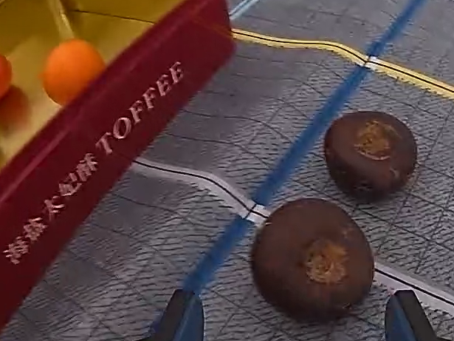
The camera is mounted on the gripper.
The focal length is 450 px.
Give your best guess for how wide the dark brown fruit at column 309, row 257 is. In mm, please.
Answer:
About 38 mm.
I'm trying to tell which is farther from the camera, the dark brown fruit at column 309, row 257 or the orange at column 71, row 63.
Answer:
The farther one is the orange.
